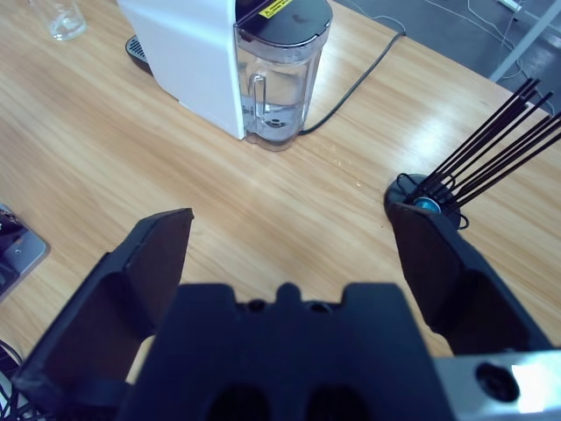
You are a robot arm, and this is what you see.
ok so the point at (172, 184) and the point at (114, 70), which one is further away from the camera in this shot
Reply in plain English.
In terms of distance to the camera, between the point at (172, 184) and the point at (114, 70) the larger belongs to the point at (114, 70).
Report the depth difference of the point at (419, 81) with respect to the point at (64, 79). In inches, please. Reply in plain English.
The distance from the camera to the point at (419, 81) minus the distance to the point at (64, 79) comes out to 3 inches.
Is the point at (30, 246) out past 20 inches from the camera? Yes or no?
No.
